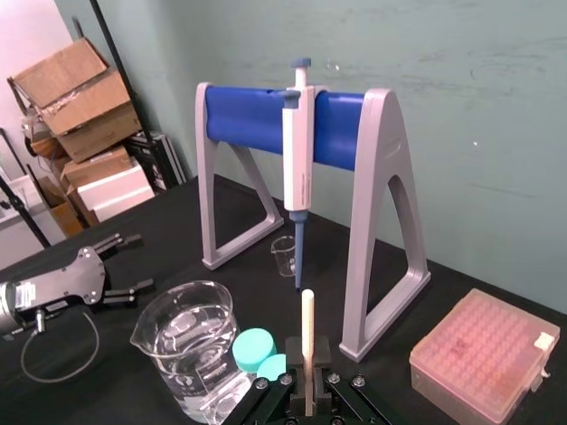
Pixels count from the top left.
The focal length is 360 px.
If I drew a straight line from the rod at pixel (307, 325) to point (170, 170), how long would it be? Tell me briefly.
Roughly 1.743 metres in a straight line.
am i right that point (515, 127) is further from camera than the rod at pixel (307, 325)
Yes
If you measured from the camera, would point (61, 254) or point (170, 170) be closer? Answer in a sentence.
The closer one is point (61, 254).
